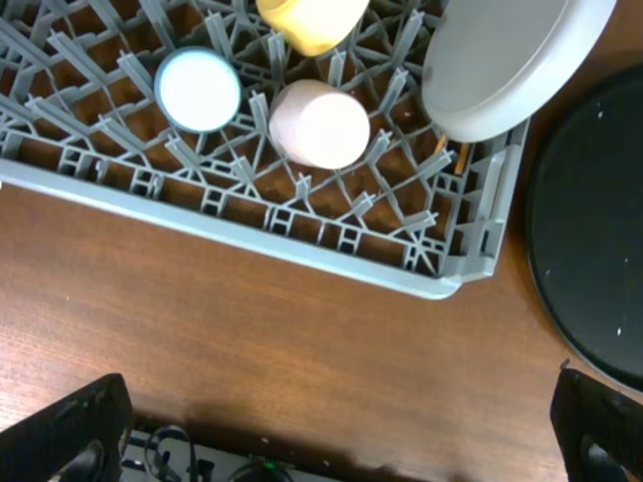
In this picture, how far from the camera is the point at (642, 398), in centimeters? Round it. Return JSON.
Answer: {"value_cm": 44}
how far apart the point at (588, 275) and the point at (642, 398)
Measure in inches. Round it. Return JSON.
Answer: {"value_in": 6}
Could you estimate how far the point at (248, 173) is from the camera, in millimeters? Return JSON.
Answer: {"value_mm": 410}
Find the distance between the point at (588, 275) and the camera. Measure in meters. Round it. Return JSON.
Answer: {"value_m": 0.44}
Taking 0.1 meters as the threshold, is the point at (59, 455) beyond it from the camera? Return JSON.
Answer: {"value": false}
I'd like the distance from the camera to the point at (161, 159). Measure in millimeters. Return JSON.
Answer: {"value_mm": 411}
